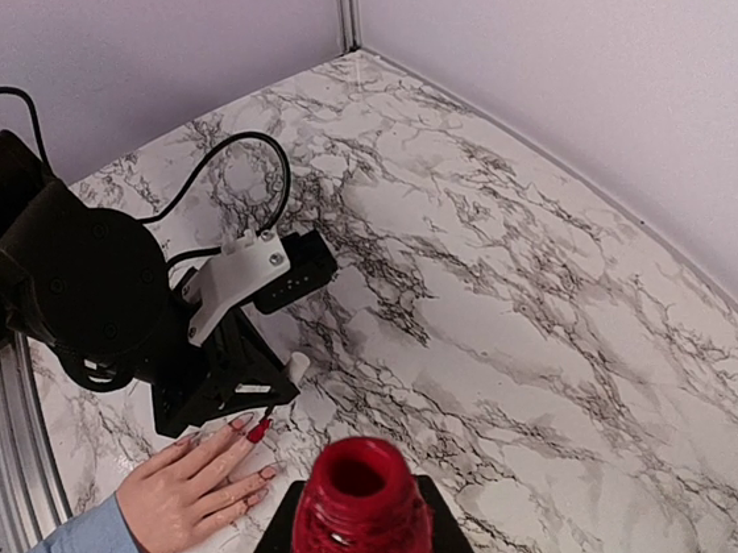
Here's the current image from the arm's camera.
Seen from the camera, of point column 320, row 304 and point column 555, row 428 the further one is point column 320, row 304.
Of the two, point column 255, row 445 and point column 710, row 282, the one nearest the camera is point column 255, row 445.
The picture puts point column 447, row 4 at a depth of 614 millimeters.
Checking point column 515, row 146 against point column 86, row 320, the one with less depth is point column 86, row 320.
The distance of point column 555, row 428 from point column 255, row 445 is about 262 millimeters.
